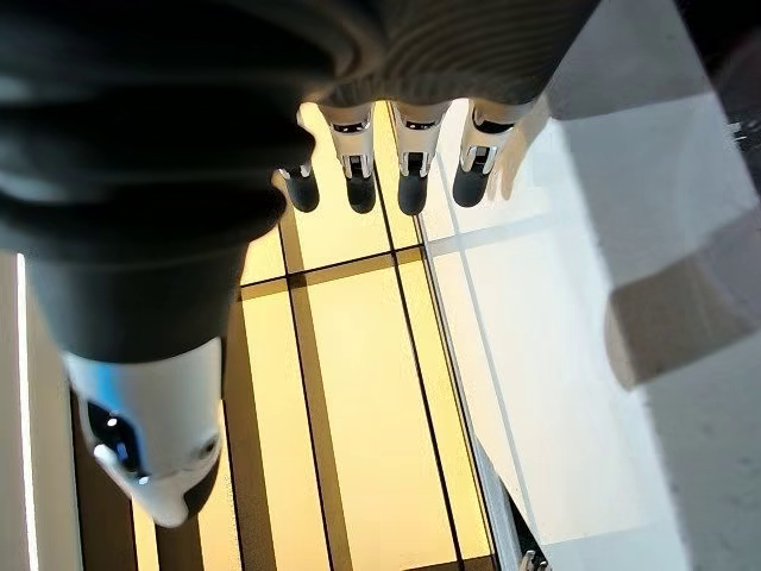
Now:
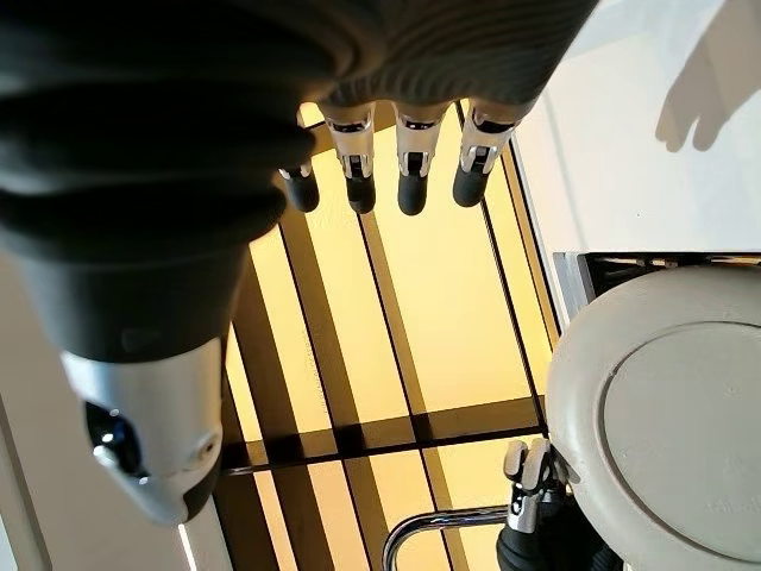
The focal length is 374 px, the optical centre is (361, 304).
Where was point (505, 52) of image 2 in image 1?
on the gripper
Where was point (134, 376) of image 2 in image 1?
on the gripper
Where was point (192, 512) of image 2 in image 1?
on the gripper
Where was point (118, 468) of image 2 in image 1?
on the gripper
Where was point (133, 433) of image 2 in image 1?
on the gripper
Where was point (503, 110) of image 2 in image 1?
on the gripper
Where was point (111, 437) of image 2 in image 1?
on the gripper
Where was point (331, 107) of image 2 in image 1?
on the gripper
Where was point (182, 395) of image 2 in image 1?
on the gripper
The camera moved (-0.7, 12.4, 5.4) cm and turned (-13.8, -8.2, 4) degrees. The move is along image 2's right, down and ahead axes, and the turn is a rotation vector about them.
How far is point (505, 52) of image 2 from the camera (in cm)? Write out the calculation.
In image 1: it moves with the camera, so can't triangulate
Estimated depth ≈ 7.5 cm
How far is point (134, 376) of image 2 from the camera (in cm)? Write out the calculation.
In image 1: it moves with the camera, so can't triangulate
Estimated depth ≈ 6.2 cm
